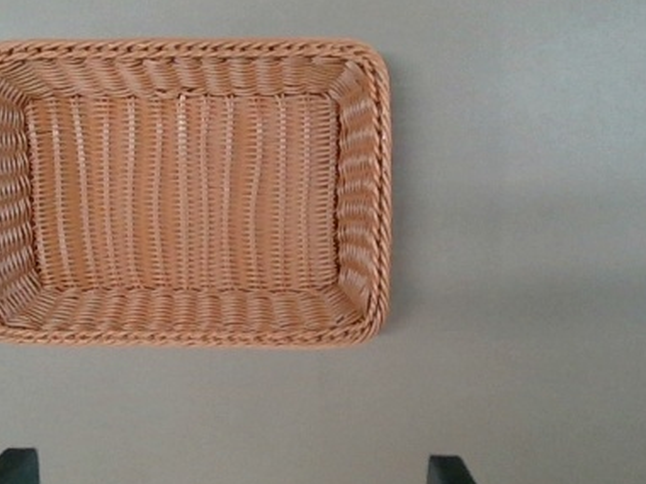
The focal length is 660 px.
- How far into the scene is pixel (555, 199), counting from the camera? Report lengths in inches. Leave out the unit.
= 23.6
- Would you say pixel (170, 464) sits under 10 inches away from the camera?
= no
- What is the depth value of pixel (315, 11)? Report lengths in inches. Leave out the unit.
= 22.4
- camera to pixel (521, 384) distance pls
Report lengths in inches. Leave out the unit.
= 24.4
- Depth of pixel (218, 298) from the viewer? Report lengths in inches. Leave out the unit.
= 22.8
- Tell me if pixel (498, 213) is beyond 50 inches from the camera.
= no
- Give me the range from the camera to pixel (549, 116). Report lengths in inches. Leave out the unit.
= 23.3
